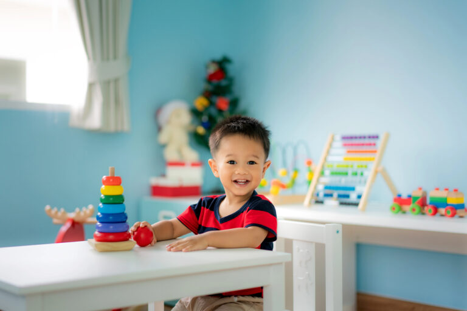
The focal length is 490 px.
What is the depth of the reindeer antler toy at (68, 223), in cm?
228.3
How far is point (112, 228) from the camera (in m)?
1.172
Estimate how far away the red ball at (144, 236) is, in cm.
124.3
